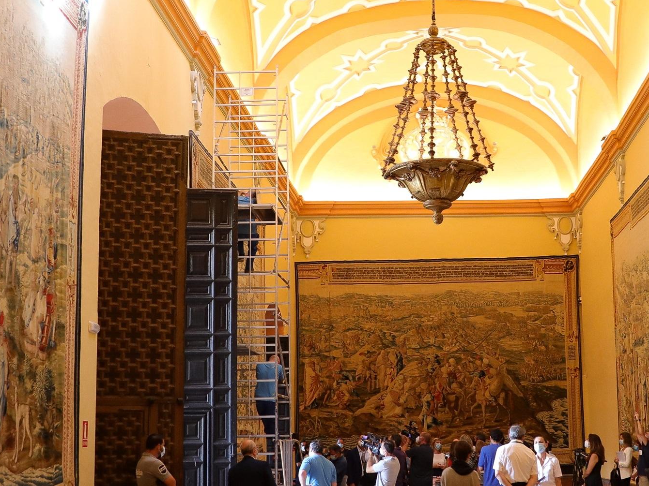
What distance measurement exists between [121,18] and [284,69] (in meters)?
9.60

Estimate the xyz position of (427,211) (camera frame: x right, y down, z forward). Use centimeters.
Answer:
(242, -75, 2863)

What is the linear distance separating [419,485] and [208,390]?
5236 millimetres

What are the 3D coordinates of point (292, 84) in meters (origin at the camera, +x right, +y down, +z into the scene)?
(-0.68, -3.41, 26.33)

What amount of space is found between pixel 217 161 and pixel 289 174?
8853mm

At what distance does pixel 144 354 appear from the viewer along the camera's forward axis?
40.9 feet

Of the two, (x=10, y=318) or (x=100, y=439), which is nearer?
(x=10, y=318)

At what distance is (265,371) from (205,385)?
4.42 meters

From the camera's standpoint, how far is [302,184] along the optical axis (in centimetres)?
2969

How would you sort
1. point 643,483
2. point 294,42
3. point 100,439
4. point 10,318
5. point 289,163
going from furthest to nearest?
point 289,163
point 294,42
point 643,483
point 100,439
point 10,318

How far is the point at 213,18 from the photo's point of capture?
1917 cm

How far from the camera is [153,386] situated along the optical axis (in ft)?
40.8

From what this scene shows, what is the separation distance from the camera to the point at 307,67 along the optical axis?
25.6 meters

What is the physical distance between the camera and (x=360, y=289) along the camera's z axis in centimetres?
2982

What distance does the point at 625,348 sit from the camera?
75.6 feet

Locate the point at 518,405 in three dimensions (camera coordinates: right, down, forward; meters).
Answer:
(4.55, 3.80, 28.81)

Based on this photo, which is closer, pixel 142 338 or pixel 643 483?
pixel 142 338

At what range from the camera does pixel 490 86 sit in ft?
93.2

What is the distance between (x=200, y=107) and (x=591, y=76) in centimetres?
874

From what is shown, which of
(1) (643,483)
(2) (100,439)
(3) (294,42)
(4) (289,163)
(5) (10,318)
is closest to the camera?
(5) (10,318)

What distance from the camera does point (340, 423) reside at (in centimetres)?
2904

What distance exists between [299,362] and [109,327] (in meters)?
16.9

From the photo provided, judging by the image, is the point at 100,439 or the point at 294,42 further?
the point at 294,42
